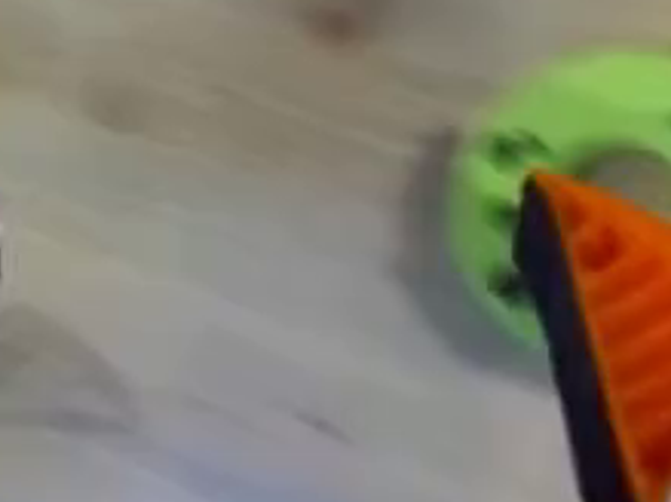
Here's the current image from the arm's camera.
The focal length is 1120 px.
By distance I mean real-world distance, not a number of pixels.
Query: Please estimate how far the point at x=519, y=362 lies from the point at x=384, y=307.
Result: about 4.5 centimeters
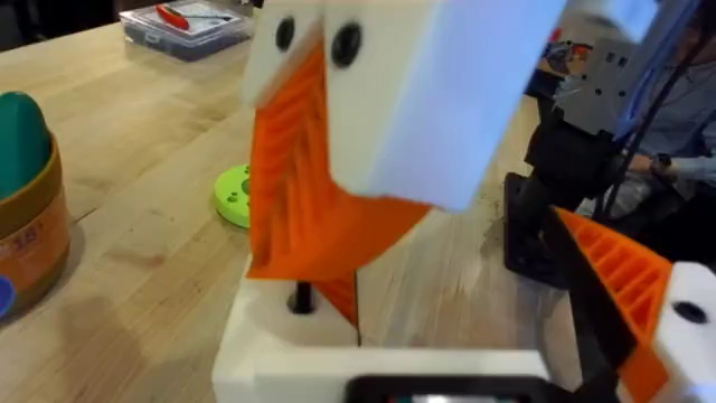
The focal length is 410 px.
Query: Please estimate how far the brown bucket at pixel x=28, y=225 lies from the point at x=78, y=153.
Result: about 20.9 centimeters
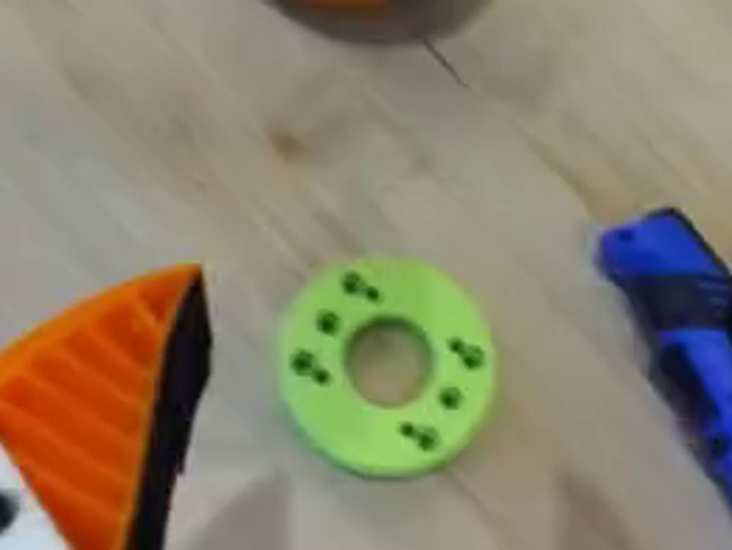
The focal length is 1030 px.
Query: Please estimate how far the blue screwdriver at pixel x=688, y=321 lies from the point at x=410, y=371.
Result: about 11.9 centimeters
